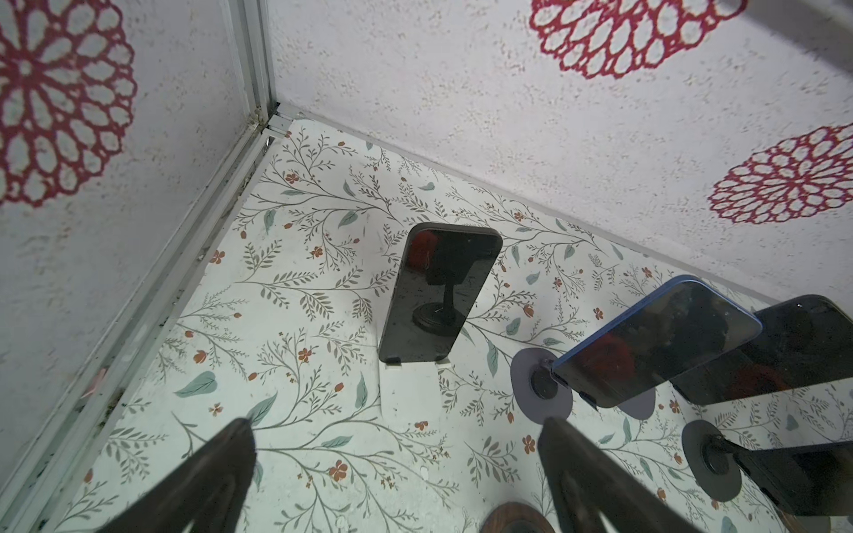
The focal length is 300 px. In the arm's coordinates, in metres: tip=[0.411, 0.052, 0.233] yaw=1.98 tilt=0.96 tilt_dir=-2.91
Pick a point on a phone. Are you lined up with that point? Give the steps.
Phone: at (448, 254)
Going straight down, the gripper lands at: (349, 427)
Error right in the picture ≈ 0.048 m
Error up in the picture ≈ 0.103 m
Picture right, in the arm's axes = (cos(yaw), sin(yaw)) = (cos(1.98), sin(1.98)) = (-0.398, 0.917)
Picture up, in the arm's axes = (-sin(yaw), cos(yaw)) = (-0.917, -0.398)
Move = error right × picture right + error up × picture up = 0.048 × (-0.398, 0.917) + 0.103 × (-0.917, -0.398) = (-0.114, 0.003) m
New position = tip + move = (0.411, 0.052) + (-0.114, 0.003) = (0.297, 0.055) m
Distance to move = √((-0.114)² + 0.003²) = 0.114 m
Lined up (within 0.02 m)? 0.114 ≥ 0.02, so no
